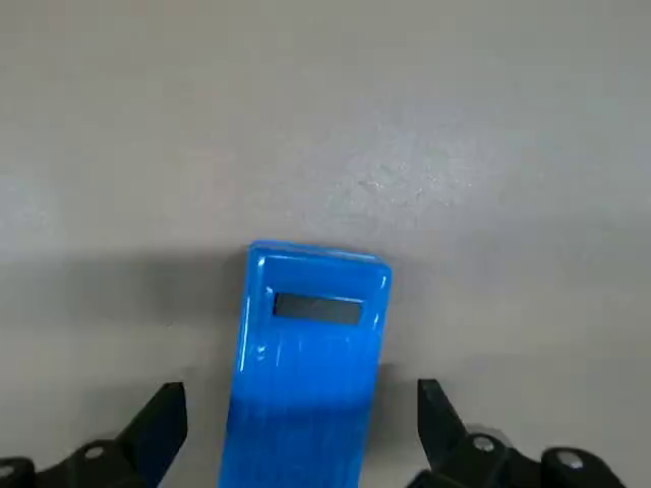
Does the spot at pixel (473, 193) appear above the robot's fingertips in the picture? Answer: yes
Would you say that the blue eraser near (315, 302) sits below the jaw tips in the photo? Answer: no
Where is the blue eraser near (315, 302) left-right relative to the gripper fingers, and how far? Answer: 0.5 centimeters to the right
